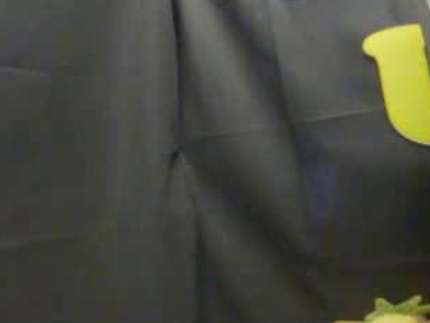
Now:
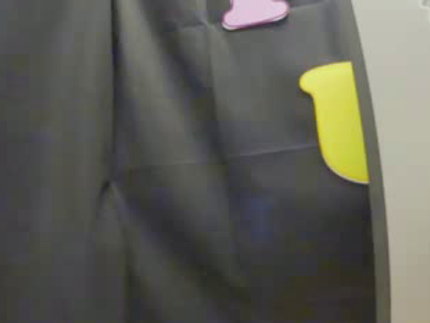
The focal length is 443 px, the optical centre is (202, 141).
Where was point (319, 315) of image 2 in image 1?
[392, 278]
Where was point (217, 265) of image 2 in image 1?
[286, 233]
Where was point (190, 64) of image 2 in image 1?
[252, 33]
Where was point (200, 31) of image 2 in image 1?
[259, 0]
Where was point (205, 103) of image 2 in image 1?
[270, 72]
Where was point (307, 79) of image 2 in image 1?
[370, 43]
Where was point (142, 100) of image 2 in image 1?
[206, 71]
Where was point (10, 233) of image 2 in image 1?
[82, 206]
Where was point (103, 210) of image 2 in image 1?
[172, 181]
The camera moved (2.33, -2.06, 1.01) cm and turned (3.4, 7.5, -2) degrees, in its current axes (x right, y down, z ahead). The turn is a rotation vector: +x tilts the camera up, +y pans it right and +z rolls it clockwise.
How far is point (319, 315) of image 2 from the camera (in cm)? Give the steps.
Match in image 1: (392, 278)
Lens distortion: too large to triangulate
Estimated depth ~ 103.6 cm
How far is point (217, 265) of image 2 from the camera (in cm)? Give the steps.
Match in image 1: (286, 233)
Lens distortion: too large to triangulate
Estimated depth ~ 111.5 cm
